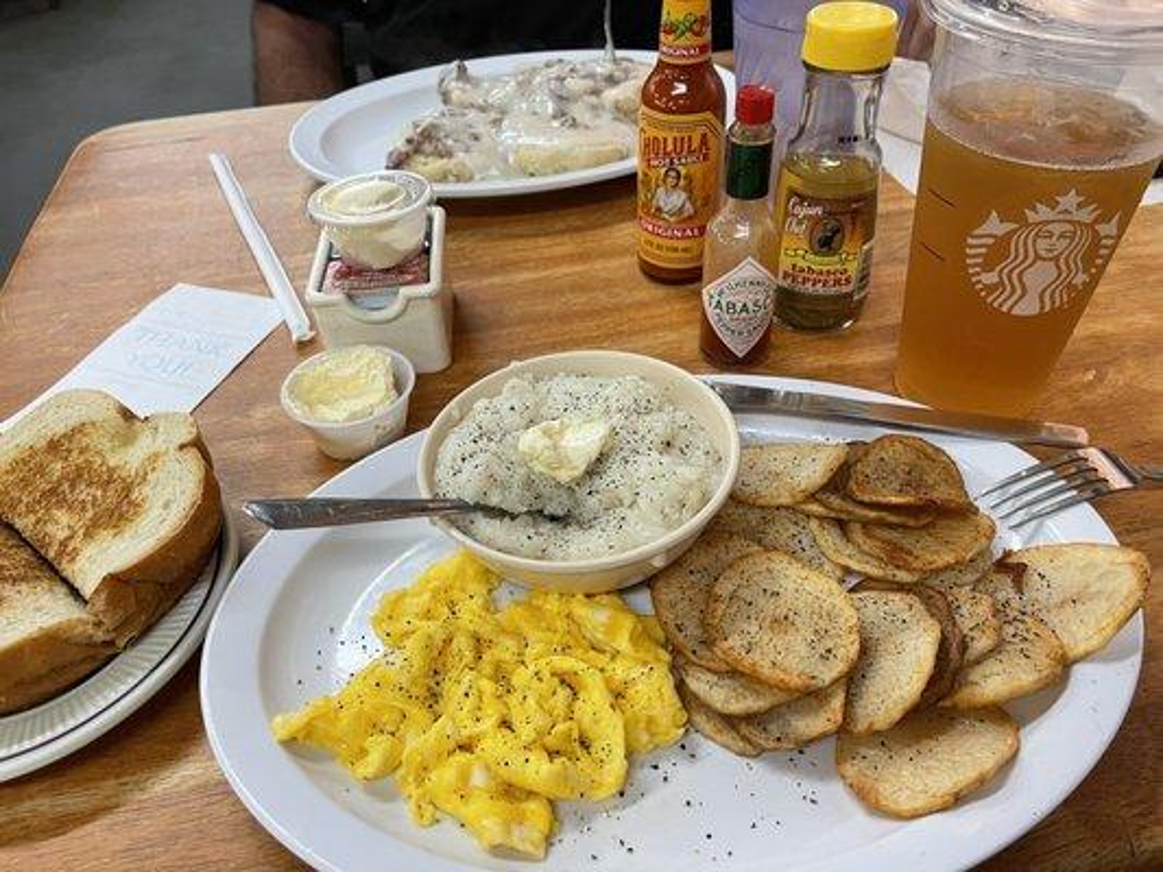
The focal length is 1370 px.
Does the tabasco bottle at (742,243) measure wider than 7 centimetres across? no
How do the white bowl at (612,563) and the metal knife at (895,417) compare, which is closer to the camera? the white bowl
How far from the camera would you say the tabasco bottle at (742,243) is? approx. 62.6 centimetres
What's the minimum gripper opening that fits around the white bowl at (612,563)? approx. 12.3 centimetres
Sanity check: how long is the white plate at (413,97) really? approx. 28.2 centimetres
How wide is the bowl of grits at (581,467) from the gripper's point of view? approx. 12.8 centimetres
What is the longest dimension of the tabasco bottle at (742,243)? approx. 12.8 centimetres
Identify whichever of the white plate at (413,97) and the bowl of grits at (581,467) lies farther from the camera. the white plate
